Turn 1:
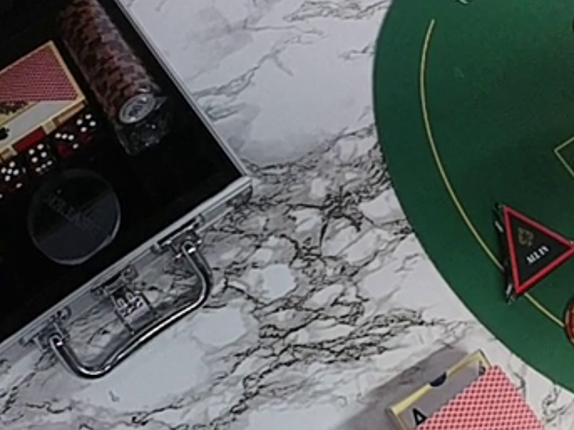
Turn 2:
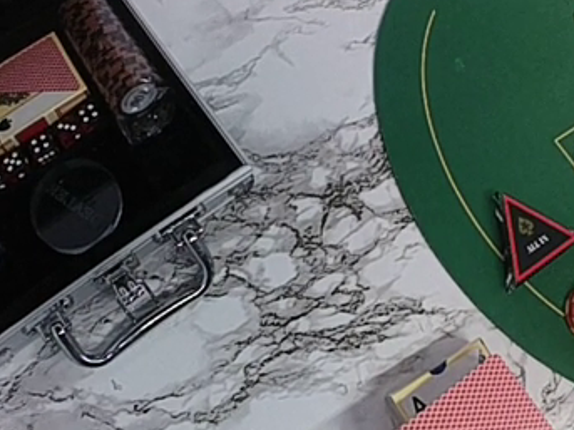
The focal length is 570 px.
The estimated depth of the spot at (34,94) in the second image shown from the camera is 14 inches.
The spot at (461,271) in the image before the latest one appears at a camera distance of 14 inches.
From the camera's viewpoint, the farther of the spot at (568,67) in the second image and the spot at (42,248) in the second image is the spot at (568,67) in the second image.
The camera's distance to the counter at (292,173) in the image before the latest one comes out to 15 inches.
